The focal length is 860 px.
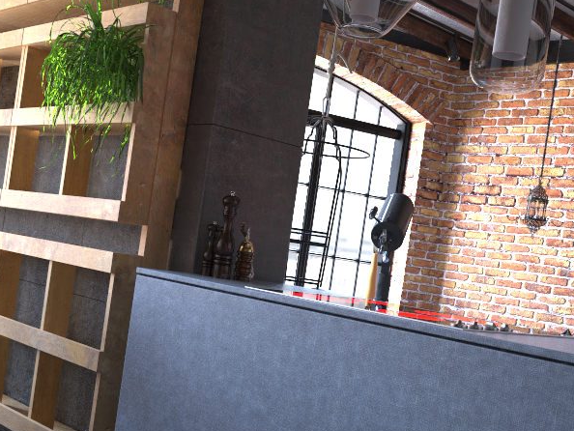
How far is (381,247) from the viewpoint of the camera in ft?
17.6

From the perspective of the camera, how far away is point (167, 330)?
257 centimetres

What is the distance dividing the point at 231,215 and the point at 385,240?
274 centimetres

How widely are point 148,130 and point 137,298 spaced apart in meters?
0.58

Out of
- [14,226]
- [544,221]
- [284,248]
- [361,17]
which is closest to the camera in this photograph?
[361,17]

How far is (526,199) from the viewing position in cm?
613

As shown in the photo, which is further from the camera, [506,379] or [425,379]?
[425,379]

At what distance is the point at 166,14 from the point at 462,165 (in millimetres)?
4087

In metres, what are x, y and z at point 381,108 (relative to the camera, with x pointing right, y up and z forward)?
(0.75, 0.84, 6.81)

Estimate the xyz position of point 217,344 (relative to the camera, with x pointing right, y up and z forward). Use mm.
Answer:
(-191, -358, 2378)

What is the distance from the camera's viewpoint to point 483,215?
640cm

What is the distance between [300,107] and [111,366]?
1126 millimetres

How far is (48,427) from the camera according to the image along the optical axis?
10.6 ft

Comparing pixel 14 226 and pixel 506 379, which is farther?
pixel 14 226

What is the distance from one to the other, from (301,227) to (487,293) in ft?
4.87

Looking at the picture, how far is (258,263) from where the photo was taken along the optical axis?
120 inches

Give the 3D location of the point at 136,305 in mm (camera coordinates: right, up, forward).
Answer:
(-471, -285, 2715)

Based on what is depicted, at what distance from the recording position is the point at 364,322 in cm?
199

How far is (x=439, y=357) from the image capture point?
180 centimetres

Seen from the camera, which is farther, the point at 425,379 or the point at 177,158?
the point at 177,158

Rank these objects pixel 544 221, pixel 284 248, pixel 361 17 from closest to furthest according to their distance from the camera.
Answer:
pixel 361 17 → pixel 284 248 → pixel 544 221

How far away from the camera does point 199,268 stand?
289cm

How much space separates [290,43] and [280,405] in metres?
1.44
